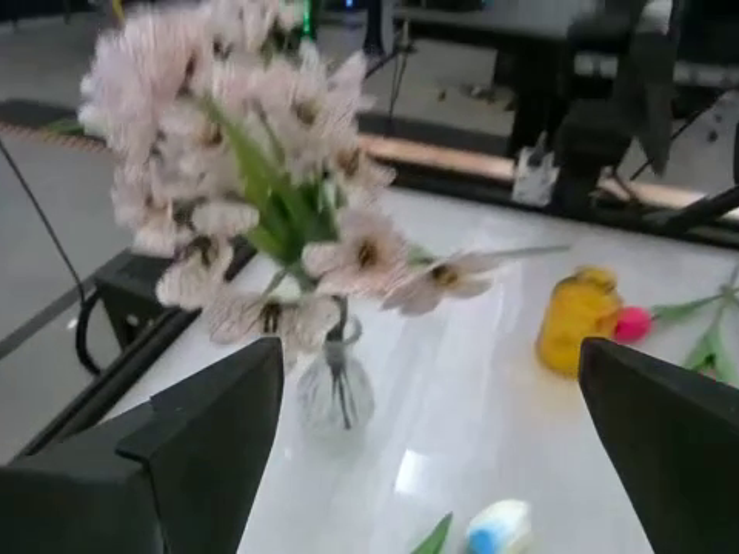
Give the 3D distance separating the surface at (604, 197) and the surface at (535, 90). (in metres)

Straight line: 0.547 metres.

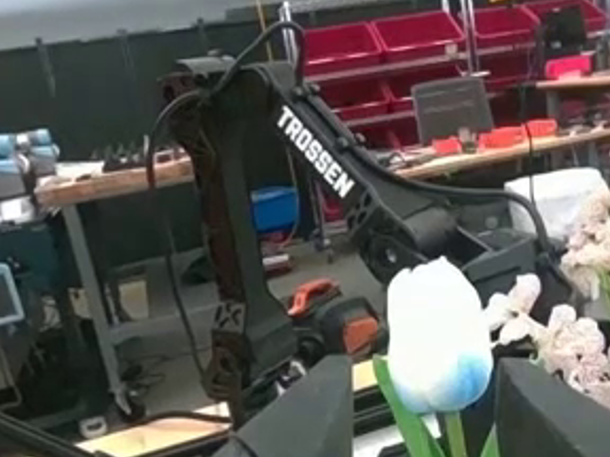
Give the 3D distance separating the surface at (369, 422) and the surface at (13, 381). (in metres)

Straight line: 2.350 metres.

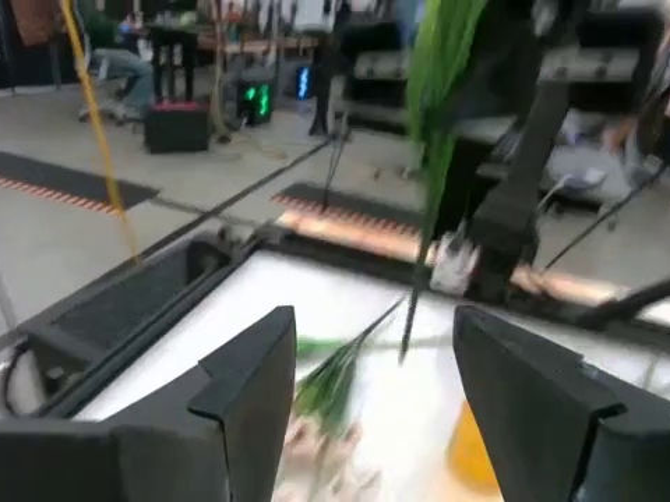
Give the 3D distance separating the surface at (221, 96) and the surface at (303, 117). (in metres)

Straight line: 1.318 metres.

